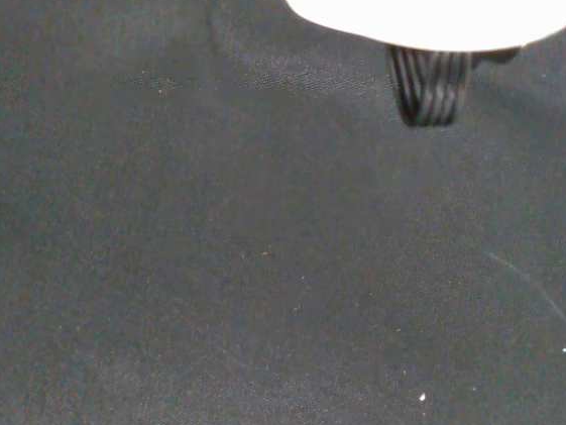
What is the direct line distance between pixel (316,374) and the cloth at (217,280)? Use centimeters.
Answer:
I'd say 4.5 centimeters.
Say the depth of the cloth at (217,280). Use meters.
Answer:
I'd say 0.200 meters.
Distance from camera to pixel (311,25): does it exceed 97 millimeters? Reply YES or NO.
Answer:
YES
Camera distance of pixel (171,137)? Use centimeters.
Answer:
20.2 centimeters, roughly.
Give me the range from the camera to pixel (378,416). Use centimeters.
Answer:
Somewhere near 20.7 centimeters.
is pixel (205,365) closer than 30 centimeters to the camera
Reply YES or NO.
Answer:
YES
